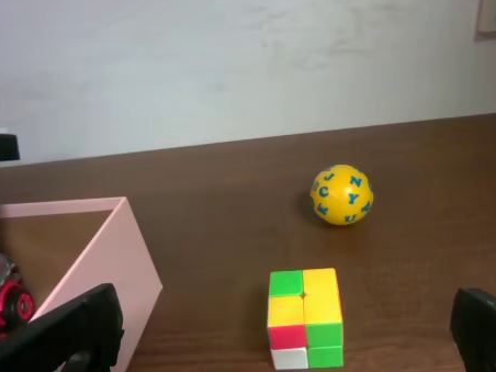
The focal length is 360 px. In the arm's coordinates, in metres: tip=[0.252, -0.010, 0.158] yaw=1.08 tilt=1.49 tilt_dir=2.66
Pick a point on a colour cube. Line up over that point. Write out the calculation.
Colour cube: pixel (305, 316)
Going straight down, the gripper lands: below the image
Error right in the image ≈ -0.002 m
Error up in the image ≈ 0.092 m
Image right, in the arm's axes = (cos(yaw), sin(yaw)) = (cos(1.08), sin(1.08)) = (0.471, 0.882)
Image up, in the arm's axes = (-sin(yaw), cos(yaw)) = (-0.882, 0.471)
Move = error right * image right + error up * image up = -0.002 * (0.471, 0.882) + 0.092 * (-0.882, 0.471) = (-0.082, 0.042) m
New position = tip + move = (0.252, -0.010) + (-0.082, 0.042) = (0.170, 0.032) m
Length of the move = sqrt((-0.082)^2 + 0.042^2) = 0.092 m
Lined up before moving (within 0.02 m)? 0.092 >= 0.02, so no
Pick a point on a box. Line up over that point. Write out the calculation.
Box: pixel (72, 244)
Going straight down, the gripper lands: below the image
Error right in the image ≈ -0.199 m
Error up in the image ≈ 0.166 m
Image right, in the arm's axes = (cos(yaw), sin(yaw)) = (cos(1.08), sin(1.08)) = (0.471, 0.882)
Image up, in the arm's axes = (-sin(yaw), cos(yaw)) = (-0.882, 0.471)
Move = error right * image right + error up * image up = -0.199 * (0.471, 0.882) + 0.166 * (-0.882, 0.471) = (-0.240, -0.097) m
New position = tip + move = (0.252, -0.010) + (-0.240, -0.097) = (0.012, -0.107) m
Length of the move = sqrt((-0.240)^2 + (-0.097)^2) = 0.259 m
Lined up before moving (within 0.02 m)? 0.259 >= 0.02, so no
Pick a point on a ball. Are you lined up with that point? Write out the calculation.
Ball: pixel (341, 189)
Going straight down, the gripper lands: below the image
Error right in the image ≈ 0.037 m
Error up in the image ≈ 0.238 m
Image right, in the arm's axes = (cos(yaw), sin(yaw)) = (cos(1.08), sin(1.08)) = (0.471, 0.882)
Image up, in the arm's axes = (-sin(yaw), cos(yaw)) = (-0.882, 0.471)
Move = error right * image right + error up * image up = 0.037 * (0.471, 0.882) + 0.238 * (-0.882, 0.471) = (-0.192, 0.145) m
New position = tip + move = (0.252, -0.010) + (-0.192, 0.145) = (0.060, 0.135) m
Length of the move = sqrt((-0.192)^2 + 0.145^2) = 0.241 m
Lined up (within 0.02 m)? 0.241 >= 0.02, so no
